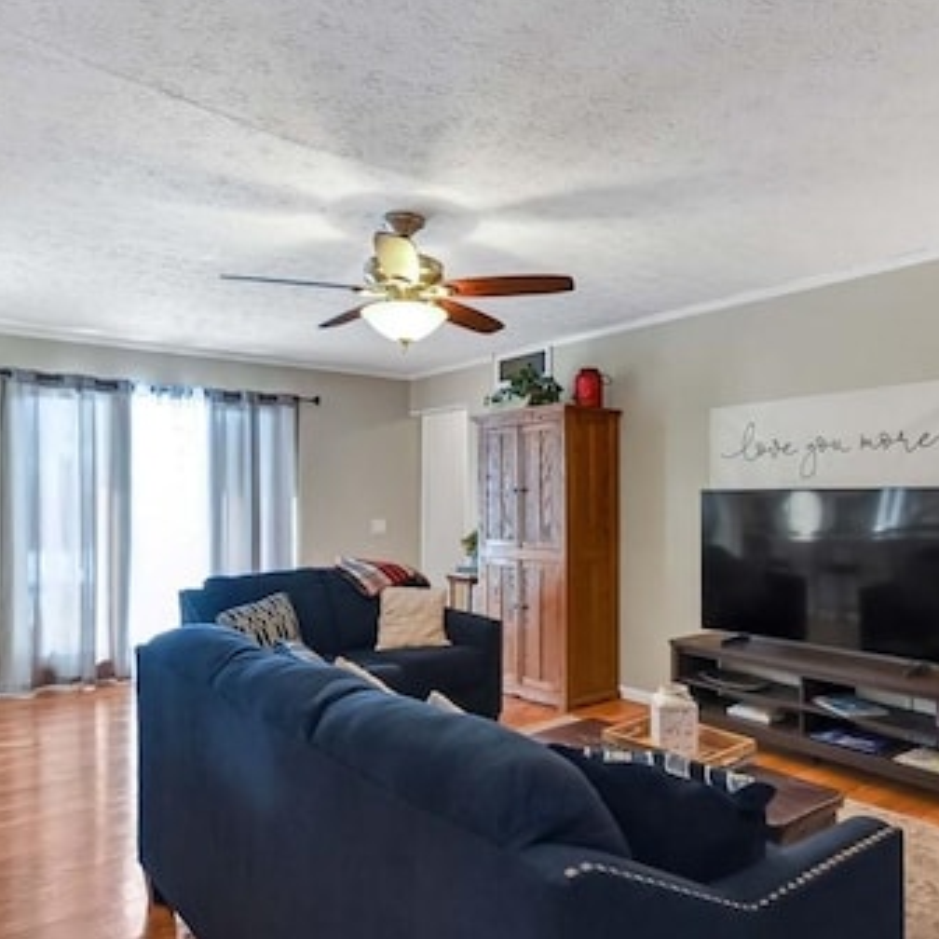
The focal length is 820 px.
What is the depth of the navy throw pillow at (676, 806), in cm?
136.8
